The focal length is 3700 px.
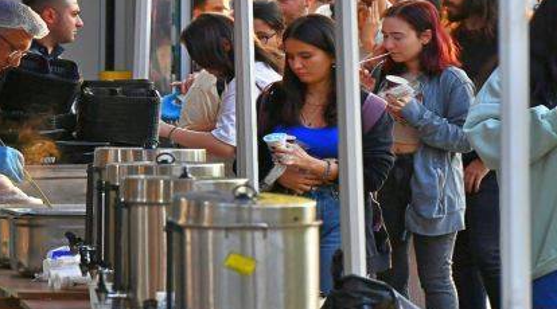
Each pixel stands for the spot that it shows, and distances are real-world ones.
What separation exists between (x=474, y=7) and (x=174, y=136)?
5.06 feet

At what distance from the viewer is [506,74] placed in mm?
8743

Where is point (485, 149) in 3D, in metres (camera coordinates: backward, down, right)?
(-12.13, -0.02, 0.68)

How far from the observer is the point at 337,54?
12.8m

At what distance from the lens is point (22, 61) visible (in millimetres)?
16883

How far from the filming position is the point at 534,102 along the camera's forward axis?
12.3 meters

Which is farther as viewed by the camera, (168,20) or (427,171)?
(168,20)

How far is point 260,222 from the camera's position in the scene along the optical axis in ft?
27.0

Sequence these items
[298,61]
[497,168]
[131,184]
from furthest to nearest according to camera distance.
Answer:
[298,61] > [497,168] > [131,184]

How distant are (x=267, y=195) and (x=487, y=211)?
817cm

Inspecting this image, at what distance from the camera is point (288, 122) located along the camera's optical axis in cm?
1505

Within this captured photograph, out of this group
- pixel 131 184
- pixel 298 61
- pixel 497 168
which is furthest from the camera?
pixel 298 61

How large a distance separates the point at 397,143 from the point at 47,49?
2.31 meters

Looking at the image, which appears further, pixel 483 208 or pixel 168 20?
pixel 168 20

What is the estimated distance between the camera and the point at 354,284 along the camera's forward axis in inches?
392

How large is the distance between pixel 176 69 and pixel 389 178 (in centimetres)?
648

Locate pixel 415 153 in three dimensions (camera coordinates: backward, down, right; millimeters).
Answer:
(-16360, -3, 605)

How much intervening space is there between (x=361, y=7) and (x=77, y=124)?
9.46 feet

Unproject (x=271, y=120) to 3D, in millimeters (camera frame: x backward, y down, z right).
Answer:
(-15234, -141, -31)

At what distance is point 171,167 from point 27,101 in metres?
5.52

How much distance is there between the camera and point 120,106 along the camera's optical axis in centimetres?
1674

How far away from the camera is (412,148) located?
16.4 metres

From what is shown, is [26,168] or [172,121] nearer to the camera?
[26,168]
